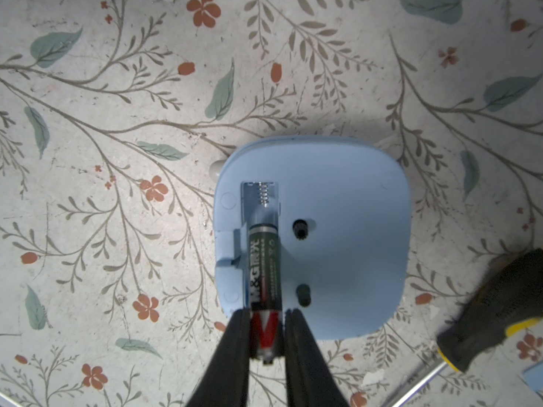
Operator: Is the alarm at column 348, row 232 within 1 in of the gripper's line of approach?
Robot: No.
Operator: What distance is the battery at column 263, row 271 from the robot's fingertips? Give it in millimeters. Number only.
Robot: 18
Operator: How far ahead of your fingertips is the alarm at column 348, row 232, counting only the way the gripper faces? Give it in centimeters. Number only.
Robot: 2.7
